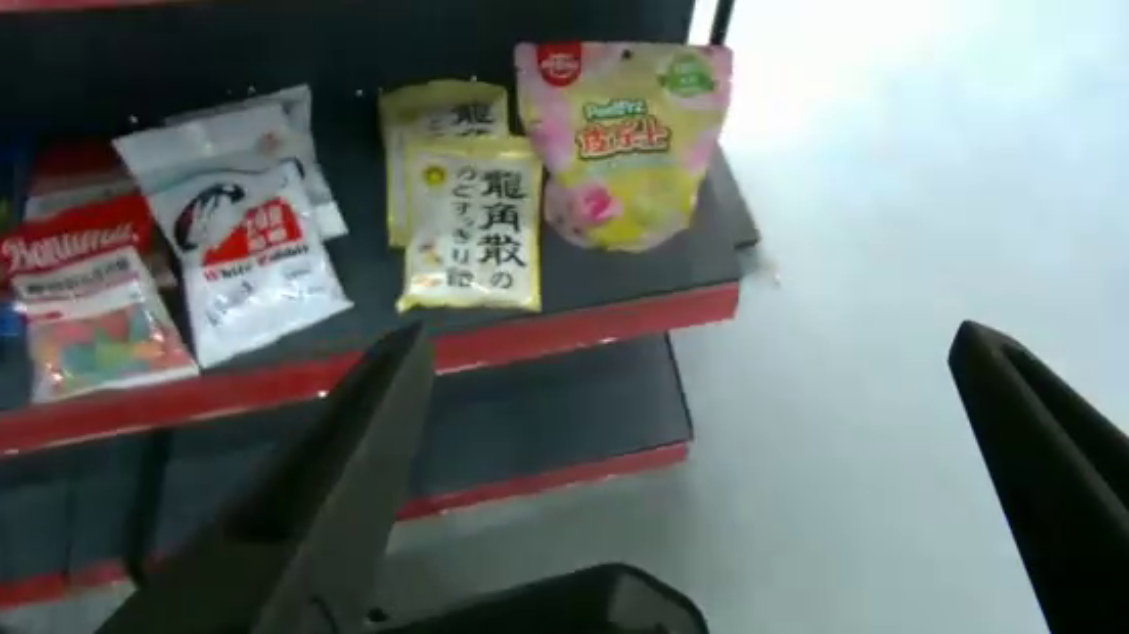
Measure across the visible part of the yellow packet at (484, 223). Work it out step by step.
Actual size: about 11.3 cm
Edge pixels: (420, 223), (538, 223)
Size in the image = 538 - 420 = 118 px
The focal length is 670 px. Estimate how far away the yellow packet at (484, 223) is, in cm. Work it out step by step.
Distance = focal length * actual size / size in the image = 670 * 11.3 / 118 = 64.2 cm
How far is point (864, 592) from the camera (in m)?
1.159
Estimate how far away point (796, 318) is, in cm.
130.6
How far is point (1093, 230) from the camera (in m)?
1.503
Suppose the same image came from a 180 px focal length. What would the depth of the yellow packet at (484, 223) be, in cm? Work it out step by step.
Distance = focal length * actual size / size in the image = 180 * 11.3 / 118 = 17.2 cm
